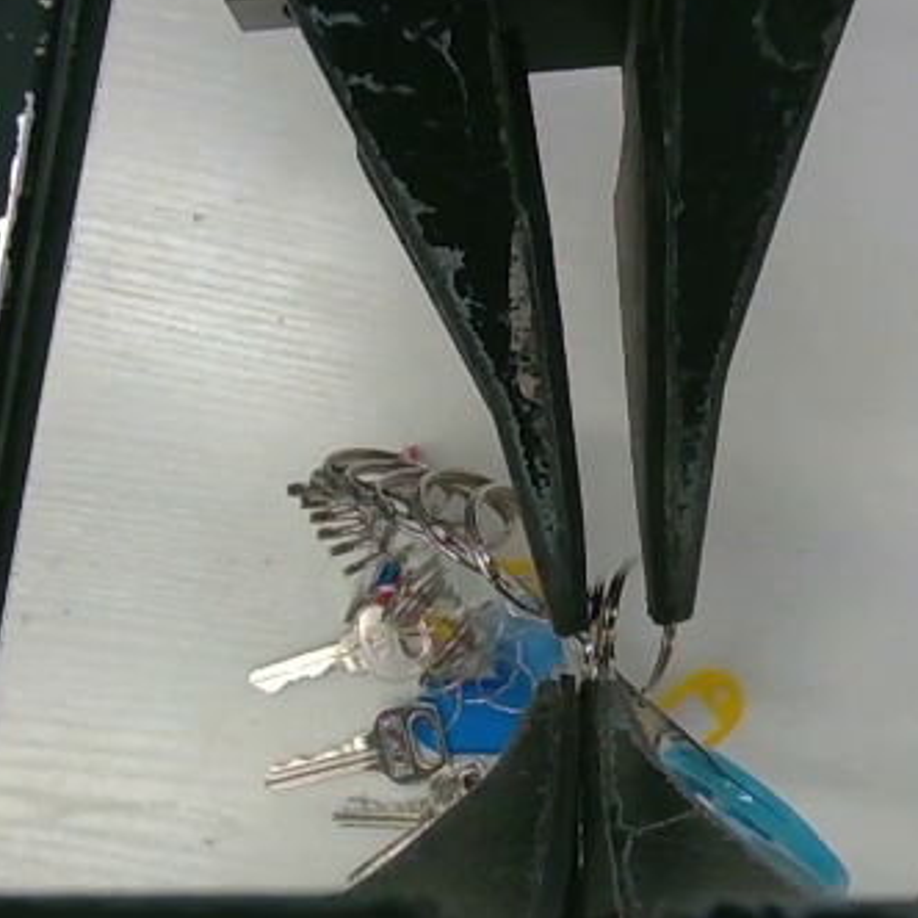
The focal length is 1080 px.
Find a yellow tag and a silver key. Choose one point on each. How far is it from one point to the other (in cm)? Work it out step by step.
Yellow tag: pixel (717, 687), depth ≈ 33.1 cm
Silver key: pixel (405, 747), depth ≈ 31.4 cm
Difference in the image plane ≈ 9.4 cm
Depth difference = 33.1 − 31.4 = 1.7 cm
Distance = √(difference in the image plane² + depth difference²) = √(9.4² + 1.7²) = 9.6 cm
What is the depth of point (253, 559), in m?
0.31
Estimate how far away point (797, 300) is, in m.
0.34
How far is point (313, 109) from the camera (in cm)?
31.3
